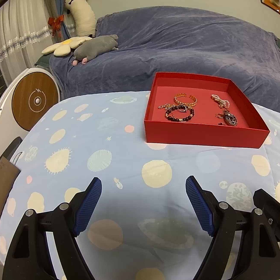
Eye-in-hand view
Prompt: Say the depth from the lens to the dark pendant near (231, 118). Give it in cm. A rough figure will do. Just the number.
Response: 25

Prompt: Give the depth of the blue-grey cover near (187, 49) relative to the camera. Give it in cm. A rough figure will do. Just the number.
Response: 80

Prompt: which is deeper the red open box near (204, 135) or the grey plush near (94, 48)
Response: grey plush

